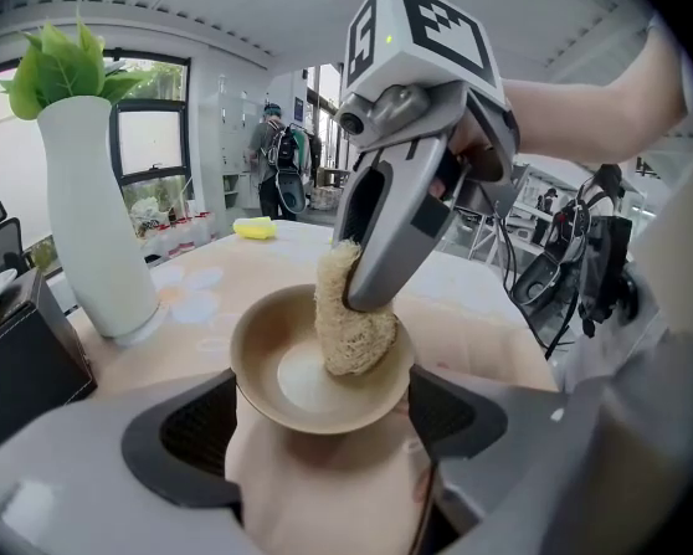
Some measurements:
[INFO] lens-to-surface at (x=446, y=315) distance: 0.23 meters
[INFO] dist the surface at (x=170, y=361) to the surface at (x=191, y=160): 3.04 meters
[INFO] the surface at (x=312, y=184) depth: 3.77 meters
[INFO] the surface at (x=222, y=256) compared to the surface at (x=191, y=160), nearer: The surface at (x=222, y=256)
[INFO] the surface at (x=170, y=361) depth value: 0.12 meters
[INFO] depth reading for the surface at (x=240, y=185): 2.08 meters
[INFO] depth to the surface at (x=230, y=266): 0.27 meters
